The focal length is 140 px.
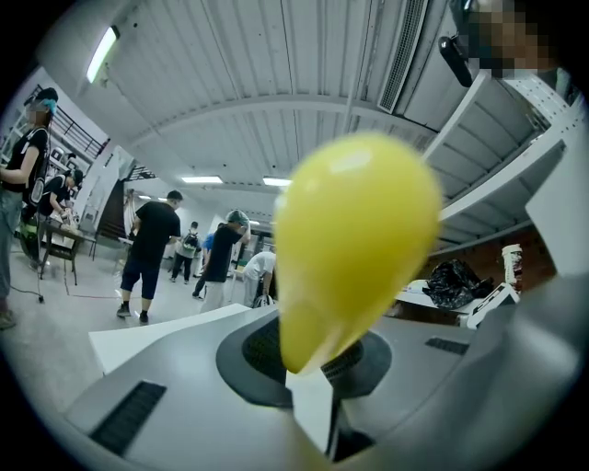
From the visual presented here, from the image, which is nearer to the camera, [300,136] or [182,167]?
[300,136]

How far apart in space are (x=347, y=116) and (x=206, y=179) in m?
2.90

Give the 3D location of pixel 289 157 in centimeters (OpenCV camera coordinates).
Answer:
(-12.1, -135.3, 230.4)

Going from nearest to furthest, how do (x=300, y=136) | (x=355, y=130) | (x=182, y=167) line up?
1. (x=355, y=130)
2. (x=300, y=136)
3. (x=182, y=167)

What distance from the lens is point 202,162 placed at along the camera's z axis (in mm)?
2673

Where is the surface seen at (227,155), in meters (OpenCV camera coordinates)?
(-1.373, -1.577, 2.414)

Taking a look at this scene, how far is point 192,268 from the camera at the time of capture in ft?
13.30

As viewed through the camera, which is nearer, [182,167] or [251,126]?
[251,126]

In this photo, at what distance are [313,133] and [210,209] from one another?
450.0 centimetres

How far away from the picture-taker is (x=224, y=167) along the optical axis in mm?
2833

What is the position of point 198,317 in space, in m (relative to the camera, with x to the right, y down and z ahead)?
(-0.439, 0.380, 0.491)

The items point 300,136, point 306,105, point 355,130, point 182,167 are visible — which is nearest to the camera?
point 306,105

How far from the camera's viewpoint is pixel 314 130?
5.546 feet

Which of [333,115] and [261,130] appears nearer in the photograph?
[333,115]

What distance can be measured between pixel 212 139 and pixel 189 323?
2.85 m

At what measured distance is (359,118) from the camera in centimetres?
135.4

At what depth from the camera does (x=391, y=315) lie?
1.11 metres

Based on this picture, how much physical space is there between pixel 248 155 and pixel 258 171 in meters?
0.48

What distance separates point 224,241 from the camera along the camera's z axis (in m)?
1.45

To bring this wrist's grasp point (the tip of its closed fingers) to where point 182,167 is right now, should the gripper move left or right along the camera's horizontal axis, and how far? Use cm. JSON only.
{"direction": "left", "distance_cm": 304.0}

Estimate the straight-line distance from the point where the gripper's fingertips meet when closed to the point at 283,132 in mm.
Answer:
2313

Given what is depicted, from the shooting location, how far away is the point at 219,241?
1.44m

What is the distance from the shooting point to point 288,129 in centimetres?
174.3

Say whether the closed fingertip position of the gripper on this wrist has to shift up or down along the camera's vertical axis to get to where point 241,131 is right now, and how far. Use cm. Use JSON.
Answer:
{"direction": "up", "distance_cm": 169.4}

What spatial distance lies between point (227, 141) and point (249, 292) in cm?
261.7

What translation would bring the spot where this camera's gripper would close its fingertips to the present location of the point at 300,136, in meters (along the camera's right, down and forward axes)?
(0.056, -1.507, 1.730)

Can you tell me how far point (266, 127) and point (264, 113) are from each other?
0.23 m
